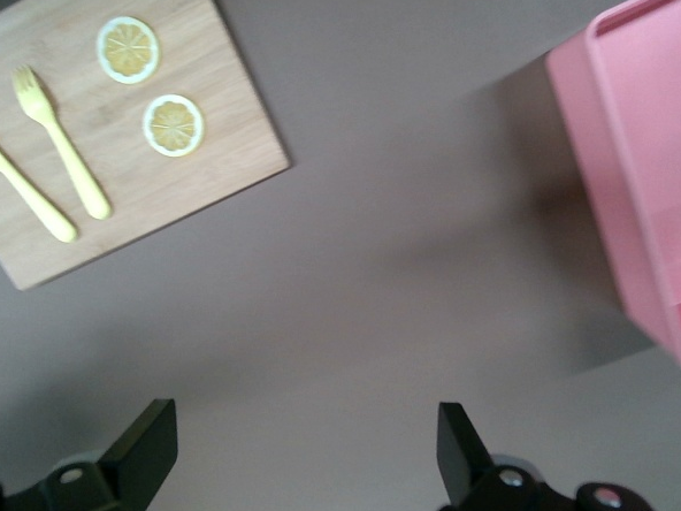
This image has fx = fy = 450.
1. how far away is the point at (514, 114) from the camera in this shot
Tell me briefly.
The z-distance from the camera to the point at (514, 114) is 16.9 in.
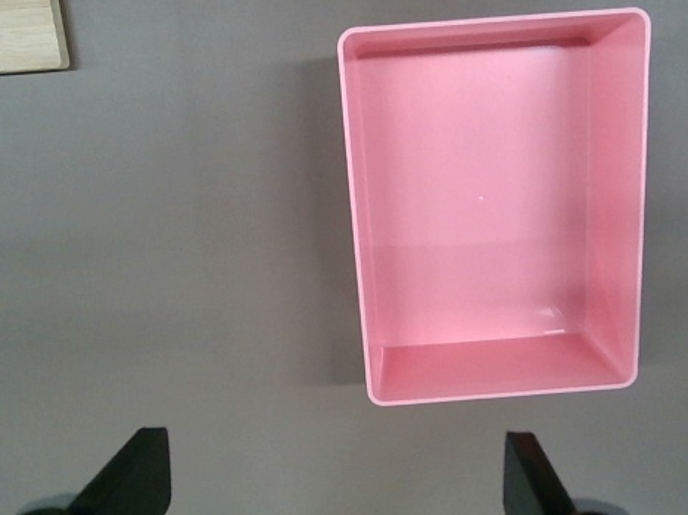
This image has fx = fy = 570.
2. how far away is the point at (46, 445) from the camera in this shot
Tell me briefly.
The z-distance from the camera to the point at (46, 445) is 25.8 in.
